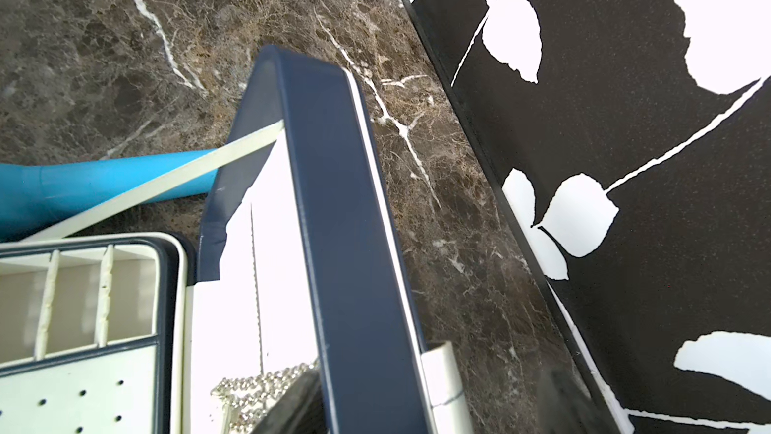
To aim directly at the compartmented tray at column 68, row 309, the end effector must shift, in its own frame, down.
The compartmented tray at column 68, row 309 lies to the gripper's left.
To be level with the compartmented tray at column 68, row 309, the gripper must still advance 6.6cm.
